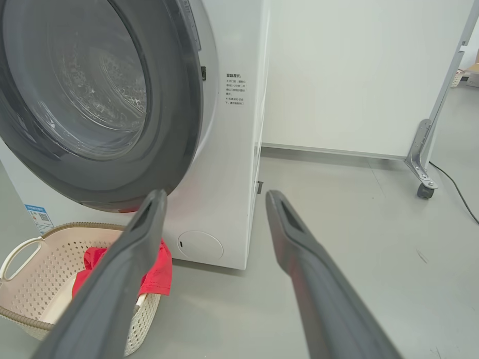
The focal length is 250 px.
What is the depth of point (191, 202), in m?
0.49
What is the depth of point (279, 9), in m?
0.73
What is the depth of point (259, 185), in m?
0.90
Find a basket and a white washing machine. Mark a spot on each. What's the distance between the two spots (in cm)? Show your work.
Basket: pixel (23, 294), depth ≈ 45.8 cm
White washing machine: pixel (115, 73), depth ≈ 42.0 cm
Difference in the image plane ≈ 42.7 cm
Depth difference = 45.8 - 42.0 = 3.8 cm
Total distance = √(difference in the image plane² + depth difference²) = √(42.7² + 3.8²) = 42.9 cm
